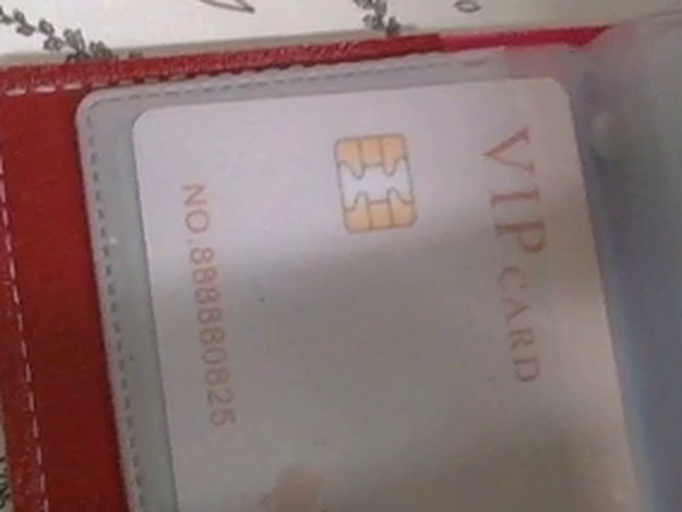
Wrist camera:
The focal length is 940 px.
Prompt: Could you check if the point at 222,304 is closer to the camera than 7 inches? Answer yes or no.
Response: Yes.

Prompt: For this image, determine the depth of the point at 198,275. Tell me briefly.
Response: Looks like 4.2 inches.

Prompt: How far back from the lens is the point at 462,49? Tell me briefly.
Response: 4.8 inches from the camera.

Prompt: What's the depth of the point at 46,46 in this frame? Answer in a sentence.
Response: The depth is 4.5 inches.

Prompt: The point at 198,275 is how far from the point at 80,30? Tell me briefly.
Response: ~1.4 inches

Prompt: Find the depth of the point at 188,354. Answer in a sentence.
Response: The camera is 4.2 inches from the point at 188,354.

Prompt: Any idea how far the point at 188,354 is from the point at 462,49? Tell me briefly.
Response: ~2.1 inches

